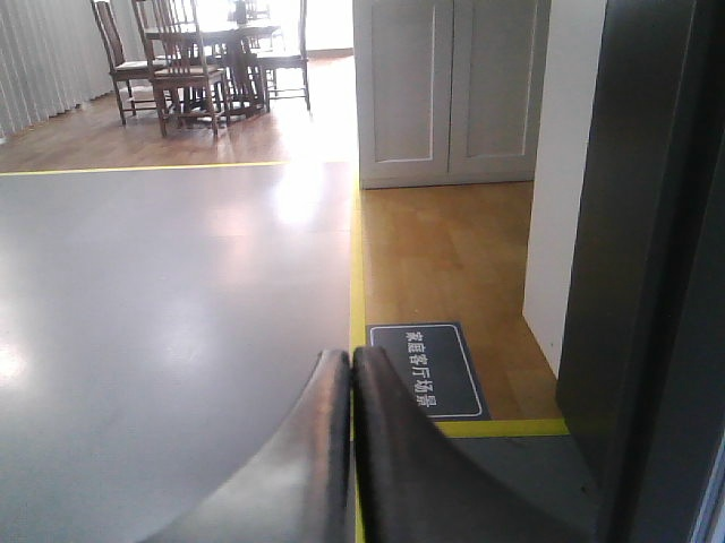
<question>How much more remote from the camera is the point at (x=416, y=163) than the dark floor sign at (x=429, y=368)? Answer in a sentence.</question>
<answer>That's about 4.5 feet.</answer>
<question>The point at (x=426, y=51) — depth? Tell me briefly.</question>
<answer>8.9 feet.</answer>
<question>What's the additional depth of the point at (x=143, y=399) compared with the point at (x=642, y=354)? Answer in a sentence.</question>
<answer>My estimate is 4.0 feet.</answer>
